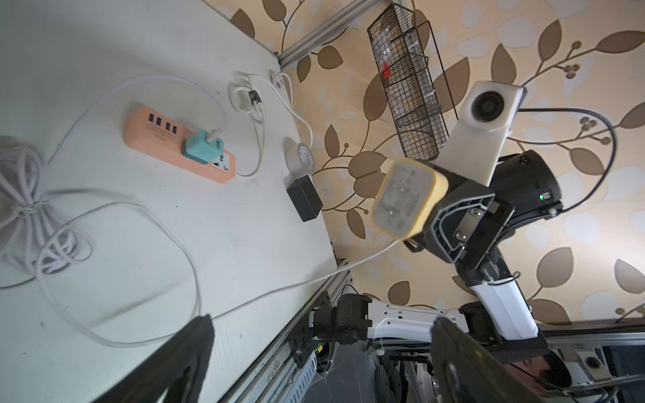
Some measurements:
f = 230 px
I need the approach-axis distance from the fingertips to the peach power strip.
A. 248 mm
B. 387 mm
A.

Should you shift left or right to be lined up with the yellow charger?
A. left
B. right
B.

what's the in-plane offset to the peach power strip from the tool tip's line
A. right 225 mm and up 25 mm
B. left 225 mm and down 25 mm
C. right 225 mm and down 25 mm
D. left 225 mm and up 25 mm
D.

From the tips of the fingers, how far forward along the approach axis is the yellow charger?
A. 34 mm
B. 16 mm
C. 159 mm
D. 74 mm
D.

